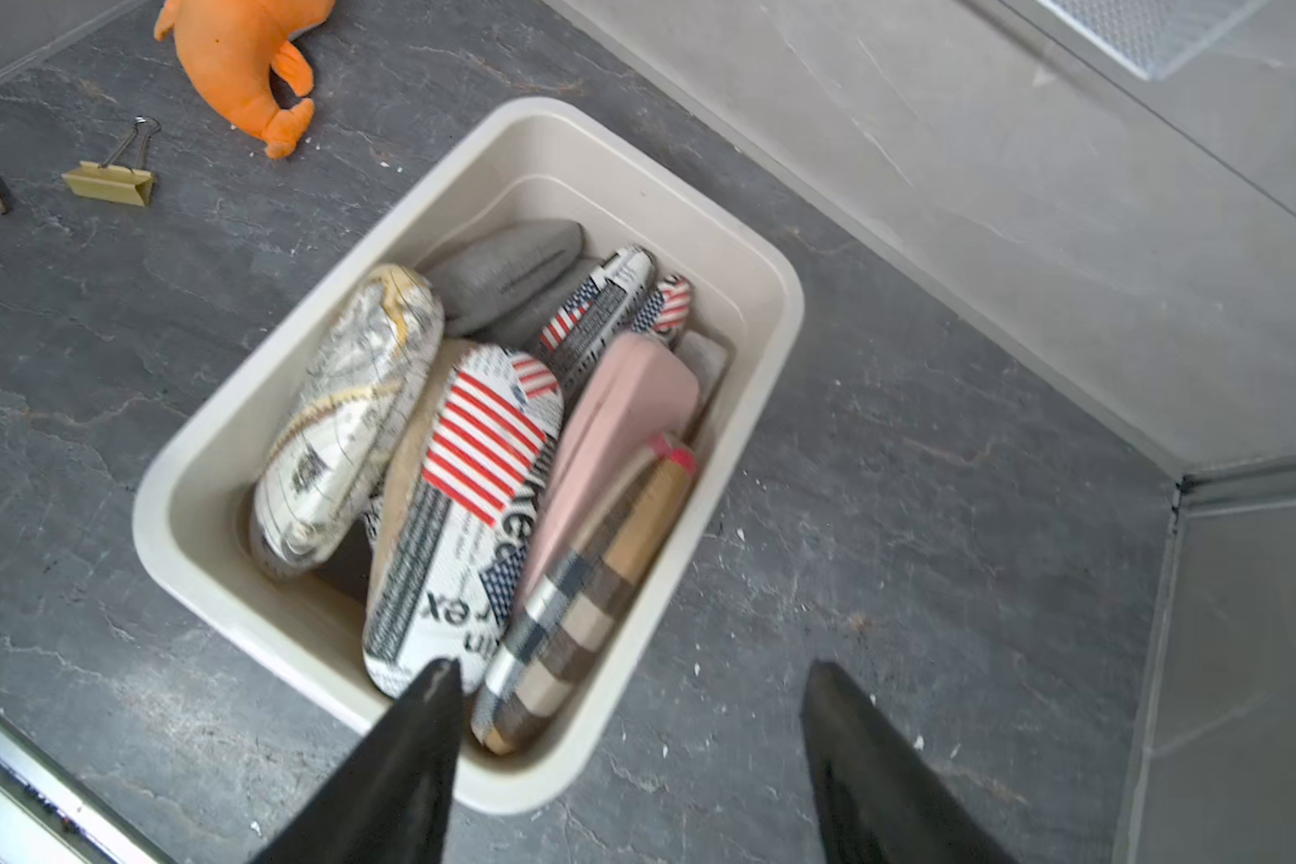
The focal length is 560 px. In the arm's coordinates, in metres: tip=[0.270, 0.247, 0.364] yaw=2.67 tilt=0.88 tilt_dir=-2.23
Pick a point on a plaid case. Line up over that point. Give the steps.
Plaid case: pixel (584, 595)
Where the gripper would land: (555, 643)
Error right in the image ~ 0.011 m
Error up in the image ~ 0.019 m
Image right, in the arm's axes = (cos(yaw), sin(yaw)) = (cos(2.67), sin(2.67)) = (-0.891, 0.454)
Image up, in the arm's axes = (-sin(yaw), cos(yaw)) = (-0.454, -0.891)
Move = error right * image right + error up * image up = 0.011 * (-0.891, 0.454) + 0.019 * (-0.454, -0.891) = (-0.018, -0.012) m
Goal = tip + move = (0.270, 0.247) + (-0.018, -0.012) = (0.252, 0.235) m
Distance to move = sqrt((-0.018)**2 + (-0.012)**2) = 0.022 m
Lined up before moving (within 0.02 m)? 0.022 >= 0.02, so no
